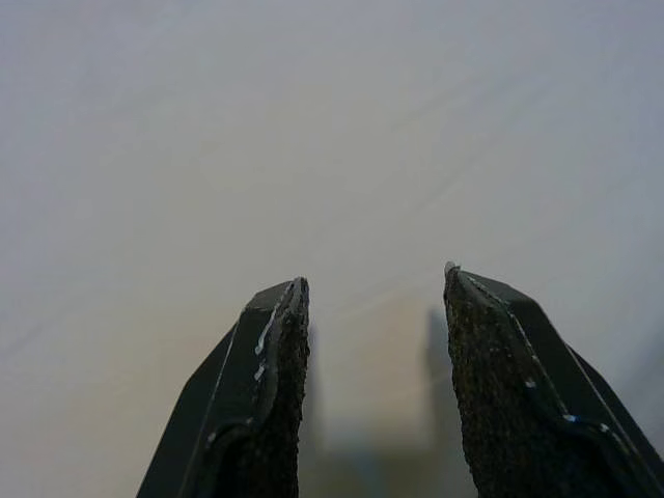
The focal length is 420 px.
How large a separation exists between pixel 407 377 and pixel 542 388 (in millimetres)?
59

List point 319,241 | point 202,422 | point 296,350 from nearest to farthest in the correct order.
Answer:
point 202,422 → point 296,350 → point 319,241

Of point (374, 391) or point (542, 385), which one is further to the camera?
point (374, 391)

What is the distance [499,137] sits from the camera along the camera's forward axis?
0.165 m

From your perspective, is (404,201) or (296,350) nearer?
(296,350)

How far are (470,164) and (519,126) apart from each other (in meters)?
0.027

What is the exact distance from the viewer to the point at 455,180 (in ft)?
0.520

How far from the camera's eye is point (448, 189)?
0.514ft

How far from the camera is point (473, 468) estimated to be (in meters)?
0.080

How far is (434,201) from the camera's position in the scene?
6.07 inches

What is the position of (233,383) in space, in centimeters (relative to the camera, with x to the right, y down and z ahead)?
(-1.6, 2.1, 6.7)

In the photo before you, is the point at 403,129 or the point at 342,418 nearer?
the point at 342,418

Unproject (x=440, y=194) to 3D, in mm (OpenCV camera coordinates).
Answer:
(39, -20, 156)

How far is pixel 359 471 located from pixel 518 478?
53 millimetres

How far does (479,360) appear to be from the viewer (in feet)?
0.264

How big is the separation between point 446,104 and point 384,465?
0.135 m

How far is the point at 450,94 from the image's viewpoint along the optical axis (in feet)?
0.568

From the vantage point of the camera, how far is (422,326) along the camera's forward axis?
126mm

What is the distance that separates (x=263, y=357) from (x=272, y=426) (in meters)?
0.011

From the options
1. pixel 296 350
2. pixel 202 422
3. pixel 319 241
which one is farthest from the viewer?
pixel 319 241

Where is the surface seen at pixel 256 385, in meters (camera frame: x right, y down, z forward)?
(-0.012, 0.021, 0.066)

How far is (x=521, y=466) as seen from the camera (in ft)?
0.214
